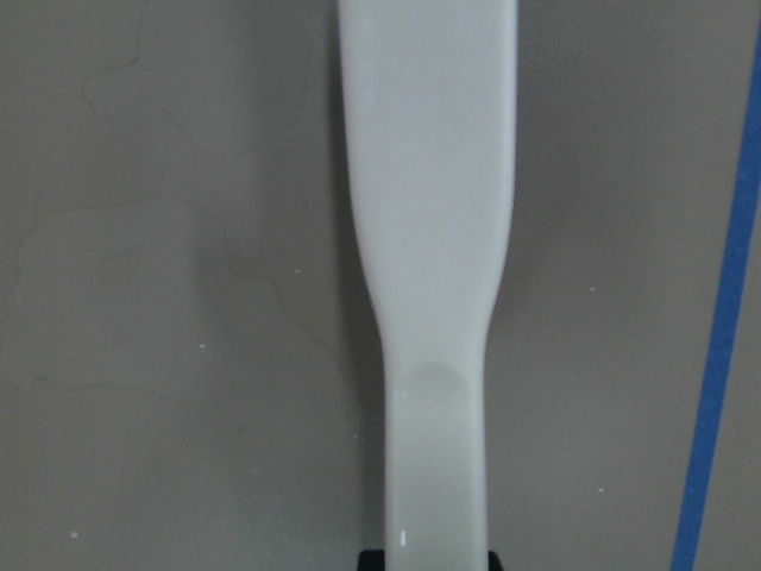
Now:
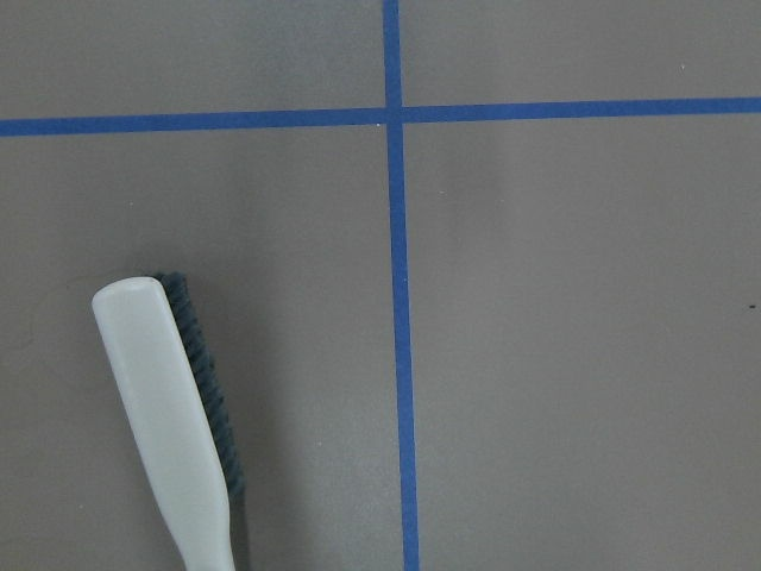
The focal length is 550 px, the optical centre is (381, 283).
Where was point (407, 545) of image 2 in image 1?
[693, 458]
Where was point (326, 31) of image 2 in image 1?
out of view
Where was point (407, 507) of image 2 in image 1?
[705, 401]
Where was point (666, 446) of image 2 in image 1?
out of view
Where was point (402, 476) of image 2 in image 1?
[708, 353]
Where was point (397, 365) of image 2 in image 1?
[738, 174]
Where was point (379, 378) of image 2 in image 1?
[705, 192]
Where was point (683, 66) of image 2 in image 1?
out of view
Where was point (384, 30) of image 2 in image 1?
out of view
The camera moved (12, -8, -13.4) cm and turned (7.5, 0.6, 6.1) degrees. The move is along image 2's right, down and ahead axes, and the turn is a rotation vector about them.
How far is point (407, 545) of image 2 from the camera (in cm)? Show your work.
In image 1: (693, 458)
Lens distortion: small
Without the rotation = (693, 458) rotated by (-7.5, -0.6, -6.1) degrees = (722, 503)
Shift in x = 722 − 407 = 315 px
Pixels from centre = 722 − 381 = 341 px
Depth = (focal length × move right − pixels from centre × move ahead) / shift = (550 × 12 − 341 × (-13.4)) / 315 = (6600 − (-4569.4)) / 315 = 11169.4 / 315 = 35.5 cm
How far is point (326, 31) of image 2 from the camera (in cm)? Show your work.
In image 1: out of view, so can't triangulate
Depth ≈ 33.8 cm
